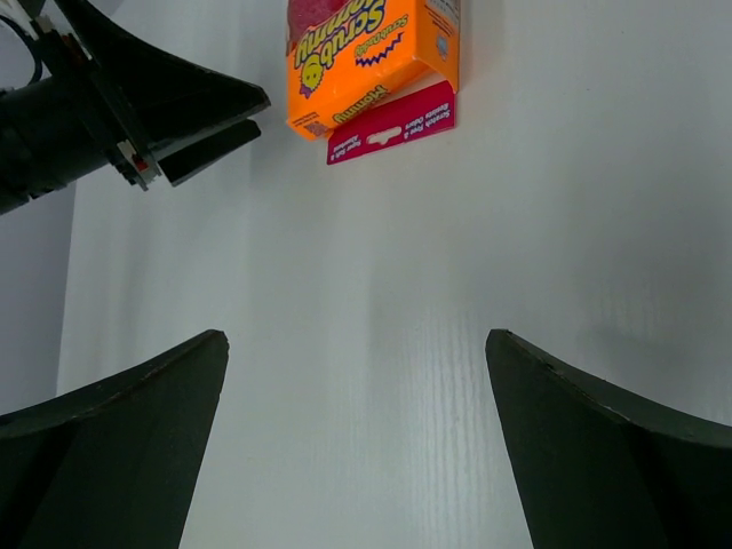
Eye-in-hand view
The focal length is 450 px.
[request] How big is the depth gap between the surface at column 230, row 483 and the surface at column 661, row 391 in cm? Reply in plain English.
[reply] Depth-wise, the surface at column 230, row 483 exceeds the surface at column 661, row 391 by 17.8 centimeters.
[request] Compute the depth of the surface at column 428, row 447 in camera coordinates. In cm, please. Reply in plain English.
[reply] The camera sees the surface at column 428, row 447 at a depth of 23.0 centimeters.
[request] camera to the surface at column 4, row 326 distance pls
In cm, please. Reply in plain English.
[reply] Looking through the camera, the surface at column 4, row 326 is about 68.3 centimeters away.
